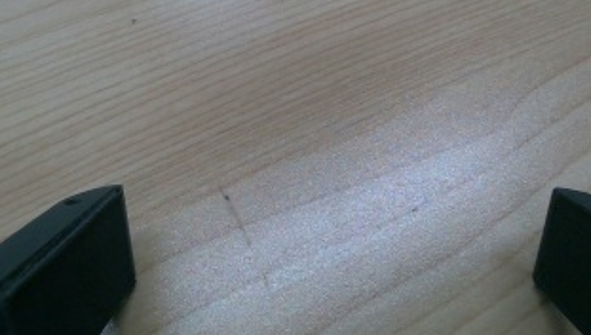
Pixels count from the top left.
Q: Camera-to-pixel [141, 313] range in inches?
A: Somewhere near 3.7 inches.
Q: What's the range from the camera to pixel [584, 210] in inches?
A: It's roughly 2.9 inches from the lens.
Q: how far apart pixel [132, 282] and pixel [453, 212]
Report lengths in inches.
A: Around 3.2 inches.
Q: What's the depth to pixel [305, 90] in inches?
A: Close to 4.9 inches.
Q: Is the separation between pixel [453, 212] and the camera under 6 inches?
A: yes
Q: Which one's further back, pixel [411, 84] or pixel [132, 282]?
A: Pixel [411, 84] is further.
Q: Give me the range from the camera to pixel [14, 221]. Report lengths in inches.
A: It's 4.1 inches away.
